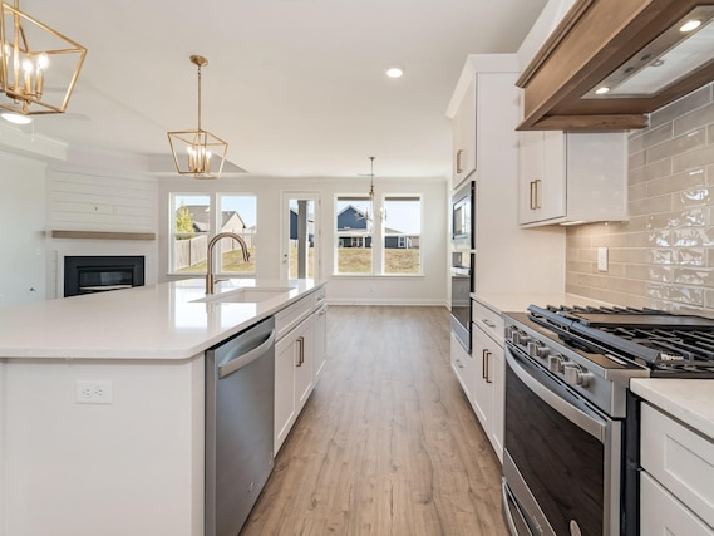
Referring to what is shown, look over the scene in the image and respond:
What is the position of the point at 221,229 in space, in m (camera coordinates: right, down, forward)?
(-2.76, -0.80, 7.89)

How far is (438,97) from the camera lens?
368 centimetres

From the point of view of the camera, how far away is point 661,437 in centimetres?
73

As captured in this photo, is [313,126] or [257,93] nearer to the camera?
[257,93]

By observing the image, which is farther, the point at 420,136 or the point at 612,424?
the point at 420,136

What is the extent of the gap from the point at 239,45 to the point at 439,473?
312 centimetres

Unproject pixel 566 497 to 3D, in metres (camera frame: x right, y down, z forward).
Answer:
(0.58, 0.63, 1.02)

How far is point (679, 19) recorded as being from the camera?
942 mm

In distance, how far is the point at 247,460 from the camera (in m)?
1.53

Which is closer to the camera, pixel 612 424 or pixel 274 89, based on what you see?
pixel 612 424

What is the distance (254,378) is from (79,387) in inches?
22.9

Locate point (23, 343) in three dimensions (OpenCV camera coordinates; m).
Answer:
(-0.97, 0.22, 1.15)

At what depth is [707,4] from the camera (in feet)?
2.87

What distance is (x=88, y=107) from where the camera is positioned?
168 inches

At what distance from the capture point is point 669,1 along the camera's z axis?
0.88 metres

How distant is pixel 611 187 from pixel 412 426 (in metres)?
1.79

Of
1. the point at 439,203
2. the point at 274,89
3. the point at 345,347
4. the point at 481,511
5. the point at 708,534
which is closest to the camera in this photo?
the point at 708,534

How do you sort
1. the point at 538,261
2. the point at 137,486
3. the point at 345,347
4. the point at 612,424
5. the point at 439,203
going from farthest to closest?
the point at 439,203, the point at 345,347, the point at 538,261, the point at 137,486, the point at 612,424

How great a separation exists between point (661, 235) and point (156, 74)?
12.6ft

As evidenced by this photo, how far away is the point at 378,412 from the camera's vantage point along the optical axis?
268cm

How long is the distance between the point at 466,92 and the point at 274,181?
5800 mm

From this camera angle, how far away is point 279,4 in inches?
92.6

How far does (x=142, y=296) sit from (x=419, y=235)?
6125mm
